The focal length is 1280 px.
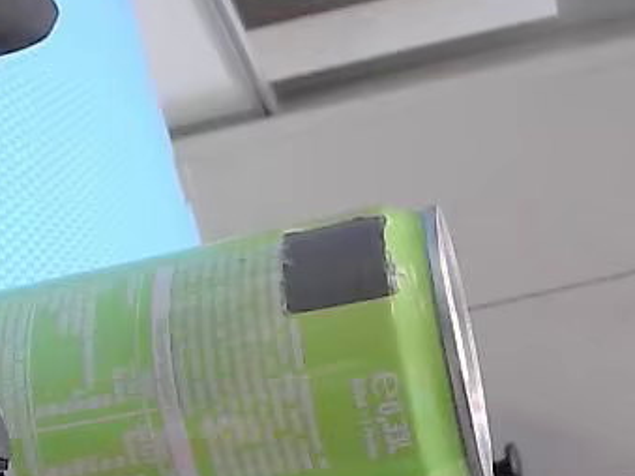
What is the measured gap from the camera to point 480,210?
2402 millimetres

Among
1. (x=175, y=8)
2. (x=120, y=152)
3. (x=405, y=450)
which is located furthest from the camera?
(x=175, y=8)

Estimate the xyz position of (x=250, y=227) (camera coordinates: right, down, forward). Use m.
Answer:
(-0.130, -0.020, 2.456)

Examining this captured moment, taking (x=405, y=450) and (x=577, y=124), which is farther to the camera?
(x=577, y=124)

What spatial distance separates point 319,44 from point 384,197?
0.415 meters

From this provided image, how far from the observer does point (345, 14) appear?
2.614m

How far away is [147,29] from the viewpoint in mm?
2369

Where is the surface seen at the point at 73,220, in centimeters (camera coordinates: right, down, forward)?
(-9.0, -0.7, 46.5)

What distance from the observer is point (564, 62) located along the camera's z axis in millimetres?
2351

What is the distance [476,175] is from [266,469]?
87.26 inches

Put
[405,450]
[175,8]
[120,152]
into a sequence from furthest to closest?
[175,8]
[120,152]
[405,450]

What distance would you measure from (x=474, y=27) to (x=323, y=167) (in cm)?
48.1

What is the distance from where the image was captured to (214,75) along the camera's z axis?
2.443 meters

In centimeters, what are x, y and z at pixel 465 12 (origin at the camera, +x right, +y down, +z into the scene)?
(31.4, -46.7, 259.0)

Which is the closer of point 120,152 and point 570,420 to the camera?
point 120,152

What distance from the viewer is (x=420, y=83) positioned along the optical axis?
7.890 feet

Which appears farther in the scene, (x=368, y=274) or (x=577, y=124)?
(x=577, y=124)

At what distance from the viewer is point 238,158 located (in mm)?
2440

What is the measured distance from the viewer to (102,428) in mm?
207

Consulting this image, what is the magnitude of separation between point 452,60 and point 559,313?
0.563 meters

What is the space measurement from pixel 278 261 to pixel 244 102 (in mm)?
2295

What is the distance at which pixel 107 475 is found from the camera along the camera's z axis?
20.8 cm

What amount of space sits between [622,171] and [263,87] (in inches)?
28.24
